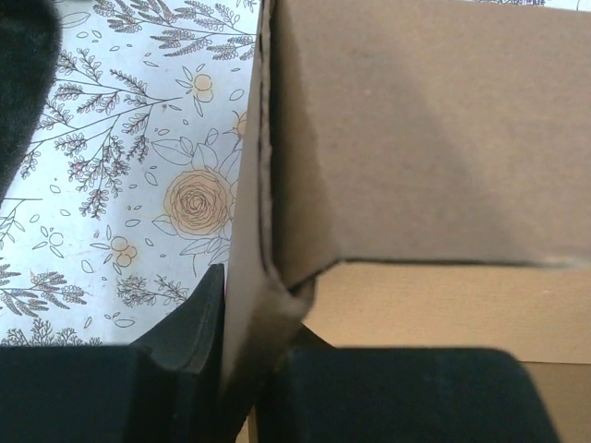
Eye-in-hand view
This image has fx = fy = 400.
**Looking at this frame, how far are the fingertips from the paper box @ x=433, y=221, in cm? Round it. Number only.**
10

